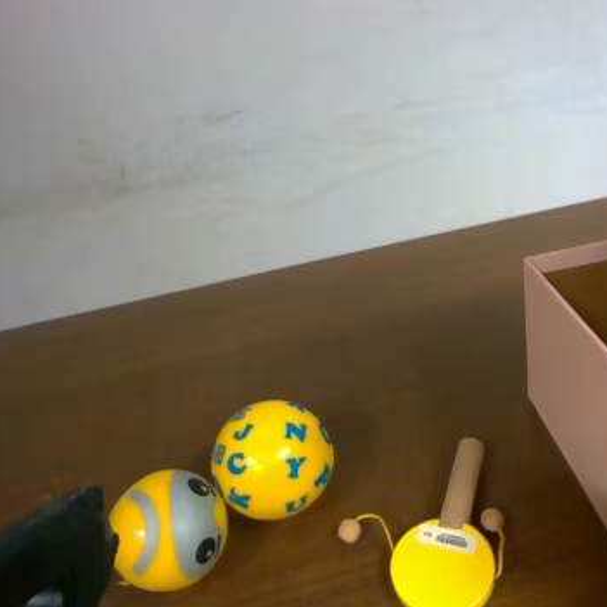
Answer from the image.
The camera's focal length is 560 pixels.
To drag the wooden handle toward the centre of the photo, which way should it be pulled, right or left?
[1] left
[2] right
[1]
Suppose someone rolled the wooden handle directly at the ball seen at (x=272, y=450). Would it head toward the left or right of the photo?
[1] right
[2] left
[2]
